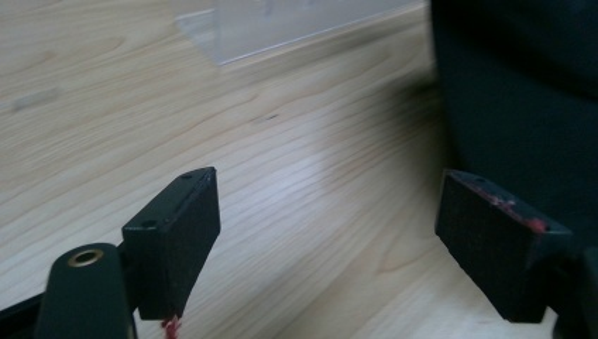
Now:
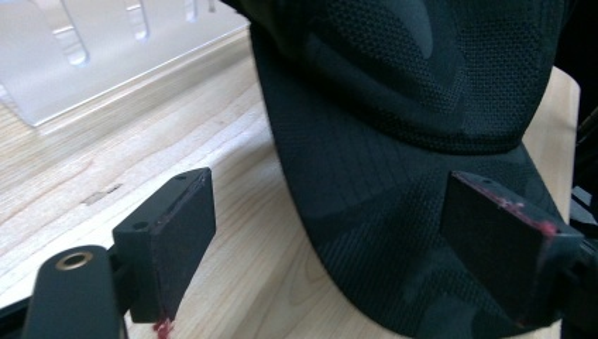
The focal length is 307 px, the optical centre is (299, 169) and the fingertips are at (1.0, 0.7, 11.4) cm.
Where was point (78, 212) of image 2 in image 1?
[244, 128]
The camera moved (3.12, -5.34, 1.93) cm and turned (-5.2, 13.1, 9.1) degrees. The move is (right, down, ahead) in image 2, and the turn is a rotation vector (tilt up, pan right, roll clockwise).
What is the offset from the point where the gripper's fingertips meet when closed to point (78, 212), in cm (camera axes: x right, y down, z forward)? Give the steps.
In image 1: (244, 128)
Lens distortion: small
With the camera's turn undone = (244, 128) rotated by (5.2, -13.1, -9.1) degrees = (157, 111)
Disparity in y = 111 - 212 = -101 px
Pixels from centre = 111 - 169 = -58 px
Depth = (focal length * move down - pixels from centre * move ahead) / disparity = (307 * (-5.34) - (-58) * 1.93) / (-101) = (-1639.38 - (-111.94)) / (-101) = -1527.44 / (-101) = 15.1 cm
Right of the camera = (x - centre x) * depth / focal length = (78 - 299) * 15.1 / 307 = -10.9 cm
Down from the camera = (y - centre y) * depth / focal length = (212 - 169) * 15.1 / 307 = 2.1 cm
Offset = (right, down, depth) - fingertips = (-10.9, 2.1, 15.1) - (1.0, 0.7, 11.4) = (-11.9, 1.4, 3.7) cm
Would the fingertips close on that exact spot? no
